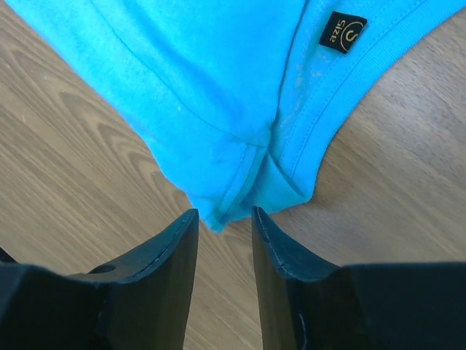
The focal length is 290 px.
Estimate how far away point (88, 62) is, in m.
0.17
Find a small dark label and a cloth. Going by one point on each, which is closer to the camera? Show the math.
Small dark label: at (342, 30), depth ≈ 13.0 cm
Cloth: at (234, 95), depth ≈ 15.3 cm
Depths: 13.0 < 15.3
Closer: small dark label
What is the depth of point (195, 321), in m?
0.23
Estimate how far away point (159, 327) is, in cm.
7.3
